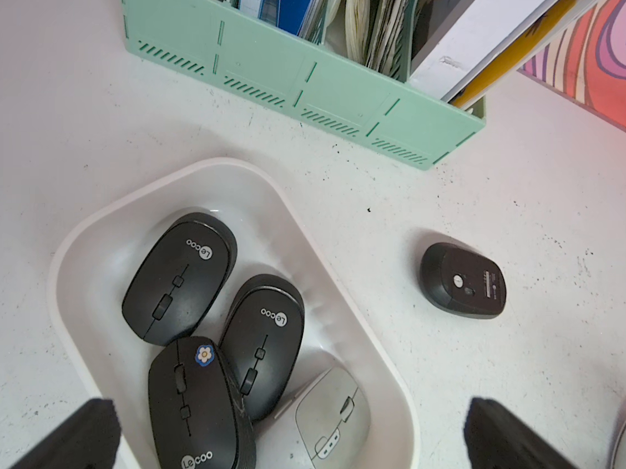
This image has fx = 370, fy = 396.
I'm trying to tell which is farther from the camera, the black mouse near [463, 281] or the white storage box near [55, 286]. The more distant is the black mouse.
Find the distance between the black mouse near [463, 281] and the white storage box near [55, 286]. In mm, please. I'd say 319 millimetres.
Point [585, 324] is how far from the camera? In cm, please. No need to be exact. Roughly 44 centimetres from the viewpoint.
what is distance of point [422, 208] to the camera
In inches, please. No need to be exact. Its depth is about 16 inches.
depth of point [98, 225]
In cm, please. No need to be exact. It's about 23 centimetres away.
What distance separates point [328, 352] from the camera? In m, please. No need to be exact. That's 0.31 metres.
